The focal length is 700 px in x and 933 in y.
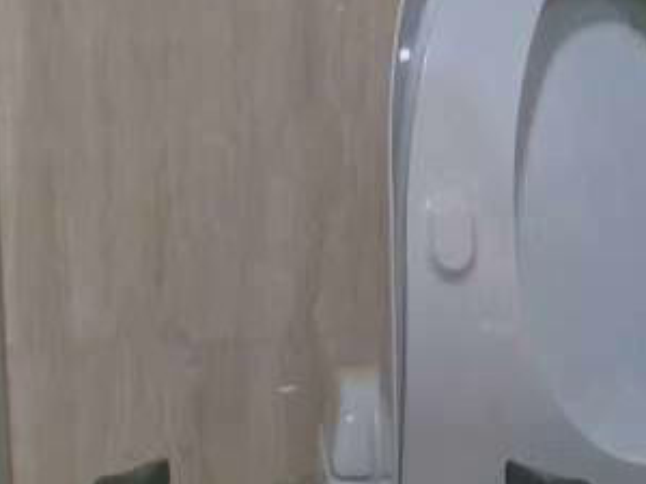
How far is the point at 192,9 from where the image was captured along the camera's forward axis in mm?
808

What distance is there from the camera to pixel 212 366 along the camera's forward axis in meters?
0.831

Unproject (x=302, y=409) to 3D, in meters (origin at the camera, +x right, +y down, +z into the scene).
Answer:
(-0.026, 0.154, 0.850)

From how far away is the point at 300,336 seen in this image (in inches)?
33.11

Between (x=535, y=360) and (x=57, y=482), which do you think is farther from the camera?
(x=57, y=482)

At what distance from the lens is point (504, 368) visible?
1.521ft

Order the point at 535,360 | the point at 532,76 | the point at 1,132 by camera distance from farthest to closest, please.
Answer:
1. the point at 1,132
2. the point at 532,76
3. the point at 535,360

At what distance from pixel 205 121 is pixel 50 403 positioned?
305mm

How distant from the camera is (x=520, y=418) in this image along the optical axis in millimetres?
460

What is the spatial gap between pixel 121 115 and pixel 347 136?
0.862ft

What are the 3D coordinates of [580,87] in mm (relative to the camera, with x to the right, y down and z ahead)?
(213, -96, 585)

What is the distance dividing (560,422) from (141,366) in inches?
20.26

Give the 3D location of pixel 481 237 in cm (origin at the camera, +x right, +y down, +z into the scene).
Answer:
(10.9, -0.2, 48.6)

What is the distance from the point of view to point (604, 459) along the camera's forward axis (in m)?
0.479

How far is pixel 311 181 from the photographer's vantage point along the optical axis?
0.826 m

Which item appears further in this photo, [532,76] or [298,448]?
[298,448]

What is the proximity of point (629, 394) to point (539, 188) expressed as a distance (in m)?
0.144

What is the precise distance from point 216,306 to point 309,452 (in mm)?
179

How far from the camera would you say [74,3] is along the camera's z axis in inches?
31.47

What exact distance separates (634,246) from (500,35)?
0.179 meters

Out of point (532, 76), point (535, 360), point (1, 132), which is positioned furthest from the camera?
point (1, 132)

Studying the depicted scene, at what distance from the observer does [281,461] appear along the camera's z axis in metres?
0.855

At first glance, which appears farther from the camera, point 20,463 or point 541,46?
point 20,463
